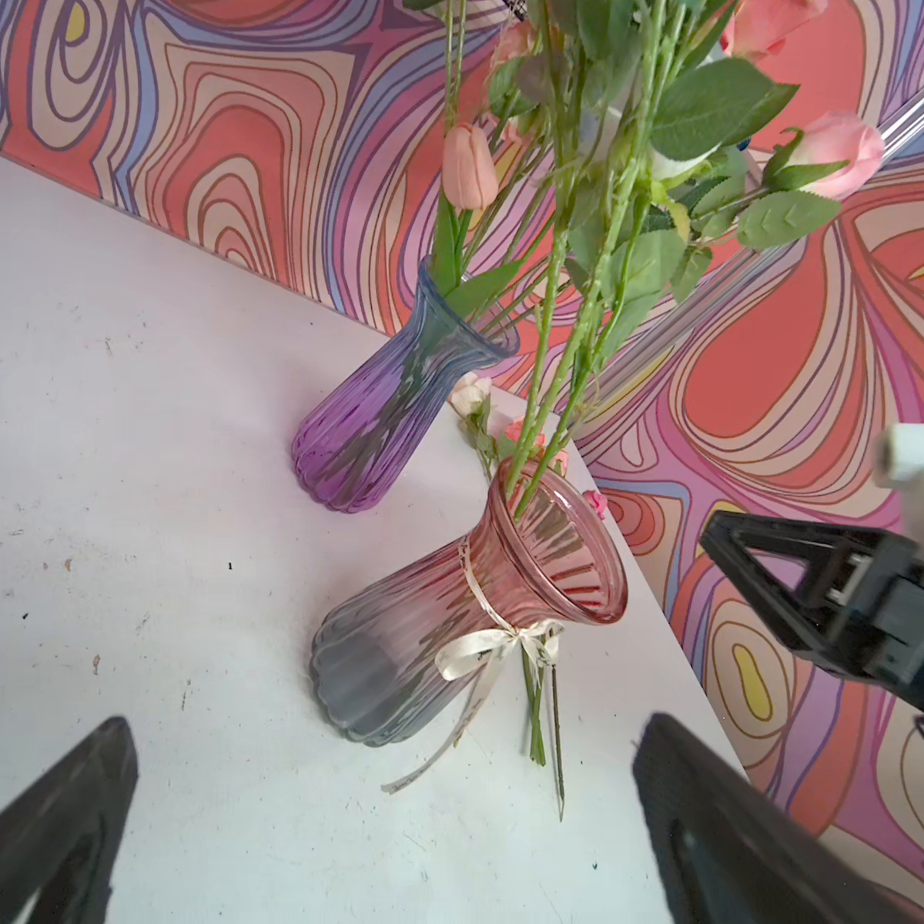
Q1. Rebuilding this photo as paper cutout layers, should the purple vase at column 359, row 437 be placed in front of the cream ribbon at column 487, row 646?
A1. no

Q2. Swiping the cream ribbon at column 487, row 646 away from the gripper: right or left, from the camera's view?
A2. right

Q3. If you index the photo as a matrix with rows counted from the top, does the purple vase at column 359, row 437 sit in a later row than the cream ribbon at column 487, row 646?
A3. no

